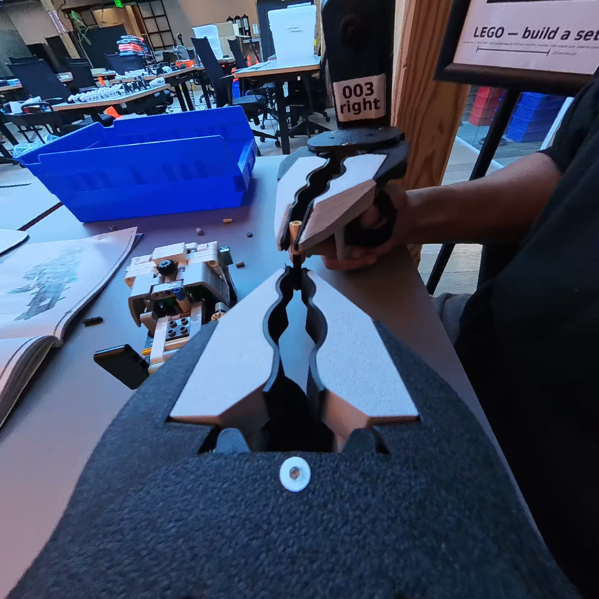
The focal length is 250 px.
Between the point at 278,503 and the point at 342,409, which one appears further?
the point at 342,409

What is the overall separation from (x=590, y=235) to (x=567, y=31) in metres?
0.390

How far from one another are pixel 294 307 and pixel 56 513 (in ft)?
0.668

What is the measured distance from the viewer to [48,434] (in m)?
0.177

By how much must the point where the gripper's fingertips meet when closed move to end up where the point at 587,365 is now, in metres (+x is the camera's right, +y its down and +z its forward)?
(0.176, 0.055, 0.001)

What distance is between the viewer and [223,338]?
3.48 inches

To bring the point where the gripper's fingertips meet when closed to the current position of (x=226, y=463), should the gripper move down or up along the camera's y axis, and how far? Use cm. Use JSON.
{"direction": "down", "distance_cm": 4.8}

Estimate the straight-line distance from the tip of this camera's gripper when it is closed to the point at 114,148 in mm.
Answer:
347

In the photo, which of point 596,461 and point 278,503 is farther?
point 596,461

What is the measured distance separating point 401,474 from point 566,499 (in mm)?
202

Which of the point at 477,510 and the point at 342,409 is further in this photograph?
the point at 342,409

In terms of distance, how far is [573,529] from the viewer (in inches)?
5.91

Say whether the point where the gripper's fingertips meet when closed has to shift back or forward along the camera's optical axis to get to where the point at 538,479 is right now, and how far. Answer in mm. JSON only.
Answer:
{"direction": "forward", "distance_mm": 24}

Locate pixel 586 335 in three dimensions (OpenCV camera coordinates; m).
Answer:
(0.178, 0.023, 0.156)

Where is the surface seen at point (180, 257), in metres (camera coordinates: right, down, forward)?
(-0.095, -0.033, 0.200)

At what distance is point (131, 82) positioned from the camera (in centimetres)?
266.0

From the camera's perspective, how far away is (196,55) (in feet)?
12.949

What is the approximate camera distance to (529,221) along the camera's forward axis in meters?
0.282

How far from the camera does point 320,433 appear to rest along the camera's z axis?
0.162m

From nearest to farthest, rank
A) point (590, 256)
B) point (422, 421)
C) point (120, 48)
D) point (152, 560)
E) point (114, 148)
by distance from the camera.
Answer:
point (152, 560), point (422, 421), point (590, 256), point (114, 148), point (120, 48)

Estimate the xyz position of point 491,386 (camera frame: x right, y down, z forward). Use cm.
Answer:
(17.6, 8.0, 23.1)

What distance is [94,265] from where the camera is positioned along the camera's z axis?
0.317 metres

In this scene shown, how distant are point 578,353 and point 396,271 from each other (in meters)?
0.145

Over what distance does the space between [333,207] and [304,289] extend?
48mm

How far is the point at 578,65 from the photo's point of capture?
0.341 m

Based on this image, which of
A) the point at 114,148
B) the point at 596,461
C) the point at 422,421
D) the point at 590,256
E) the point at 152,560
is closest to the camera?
the point at 152,560

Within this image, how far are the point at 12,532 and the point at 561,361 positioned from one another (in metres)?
0.352
